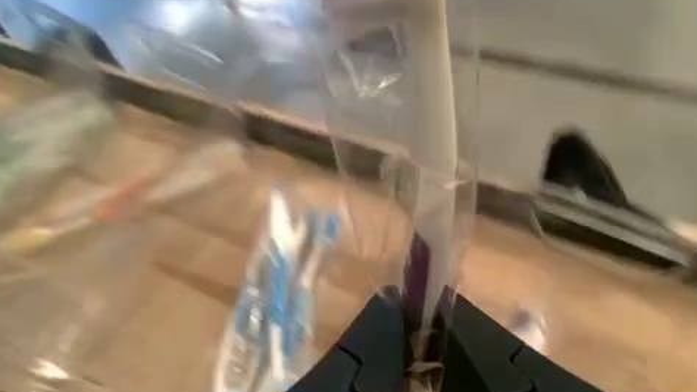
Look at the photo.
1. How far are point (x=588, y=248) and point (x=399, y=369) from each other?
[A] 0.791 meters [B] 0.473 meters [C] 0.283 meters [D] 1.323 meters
[C] 0.283 meters
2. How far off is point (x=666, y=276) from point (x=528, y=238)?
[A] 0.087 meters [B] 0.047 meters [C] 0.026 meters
[A] 0.087 meters
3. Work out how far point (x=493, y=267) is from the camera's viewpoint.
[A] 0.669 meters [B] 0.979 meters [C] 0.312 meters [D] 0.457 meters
[C] 0.312 meters
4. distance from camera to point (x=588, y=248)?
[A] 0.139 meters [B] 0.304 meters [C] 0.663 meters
[B] 0.304 meters
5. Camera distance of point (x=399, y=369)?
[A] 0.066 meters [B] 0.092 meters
[A] 0.066 meters
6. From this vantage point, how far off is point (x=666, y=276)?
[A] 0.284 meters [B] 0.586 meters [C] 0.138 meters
[A] 0.284 meters
